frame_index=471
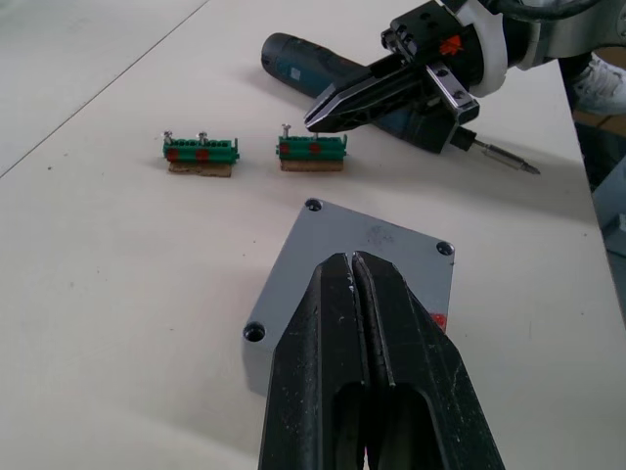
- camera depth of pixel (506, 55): 8.9 inches.
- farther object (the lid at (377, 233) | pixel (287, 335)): The lid at (377, 233).
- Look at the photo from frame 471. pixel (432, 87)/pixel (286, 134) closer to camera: Pixel (432, 87).
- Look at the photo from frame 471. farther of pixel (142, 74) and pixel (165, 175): Pixel (142, 74).
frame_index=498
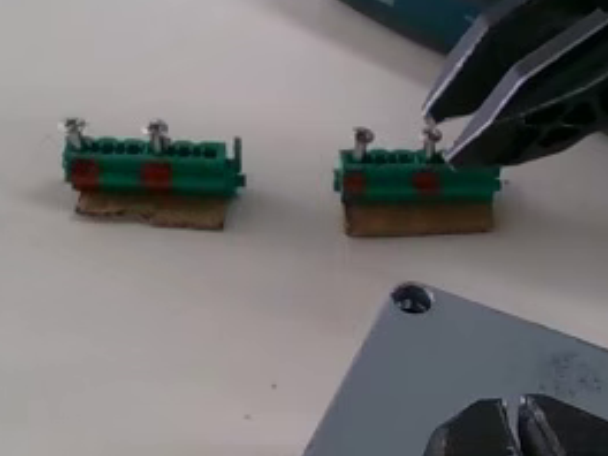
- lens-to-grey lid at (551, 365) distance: 6.6 inches.
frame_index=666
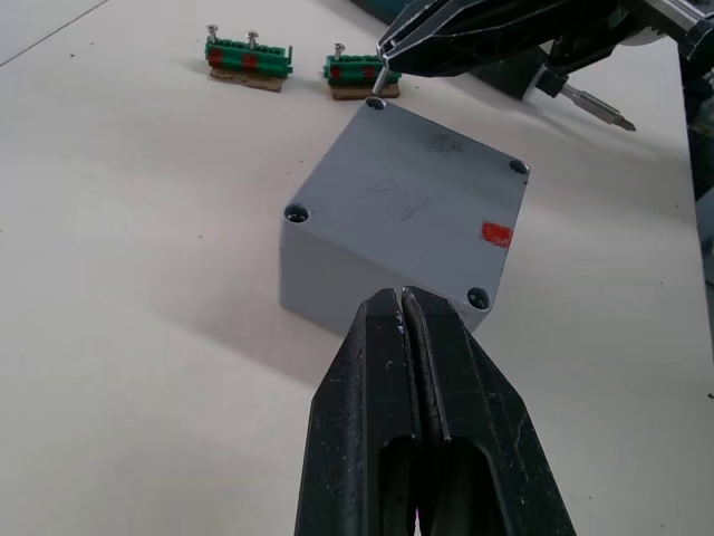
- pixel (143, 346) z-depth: 6.5 inches.
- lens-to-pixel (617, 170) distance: 10.8 inches.
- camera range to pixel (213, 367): 6.5 inches.
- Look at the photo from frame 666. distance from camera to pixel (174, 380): 6.3 inches.
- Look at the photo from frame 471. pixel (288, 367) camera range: 2.5 inches.
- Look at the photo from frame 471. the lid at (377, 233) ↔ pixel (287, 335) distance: 4.5 inches.
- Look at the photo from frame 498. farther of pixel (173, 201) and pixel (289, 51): Pixel (289, 51).
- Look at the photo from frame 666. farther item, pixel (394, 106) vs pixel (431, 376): Pixel (394, 106).
